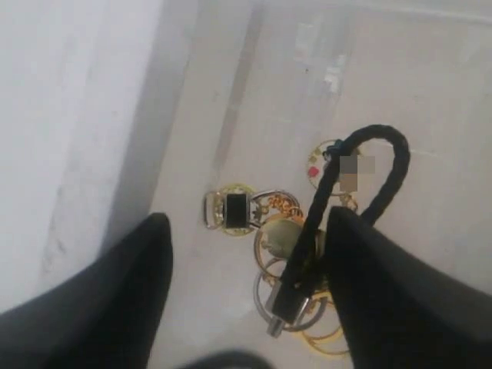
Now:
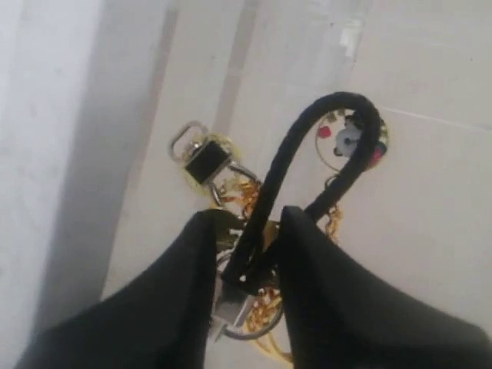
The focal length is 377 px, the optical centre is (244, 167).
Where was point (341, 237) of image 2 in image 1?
hidden
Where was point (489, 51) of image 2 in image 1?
[454, 90]
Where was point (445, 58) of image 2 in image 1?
[416, 96]
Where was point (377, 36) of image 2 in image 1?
[357, 76]
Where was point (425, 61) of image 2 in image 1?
[399, 98]
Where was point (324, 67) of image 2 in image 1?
[311, 102]
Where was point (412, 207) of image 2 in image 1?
[390, 226]
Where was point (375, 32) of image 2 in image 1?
[356, 73]
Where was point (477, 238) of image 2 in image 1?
[447, 254]
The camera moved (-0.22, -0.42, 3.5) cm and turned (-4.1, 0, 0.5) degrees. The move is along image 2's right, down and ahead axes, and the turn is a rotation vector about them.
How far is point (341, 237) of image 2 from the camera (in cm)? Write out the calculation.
Match in image 1: hidden, so can't triangulate
Depth ≈ 28.7 cm
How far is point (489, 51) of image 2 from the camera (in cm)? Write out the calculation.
Match in image 1: (454, 90)
Lens distortion: small
With the camera's turn undone = (454, 90) rotated by (4.1, 0, -0.5) degrees = (457, 60)
Disparity in x = 457 - 489 = -32 px
Pixels from centre = 457 - 244 = 213 px
Depth = (focal length · move right - pixels from centre · move ahead) / disparity = (377 · (-0.22) - 213 · 3.5) / (-32) = (-82.94 - 745.5) / (-32) = -828.44 / (-32) = 25.9 cm
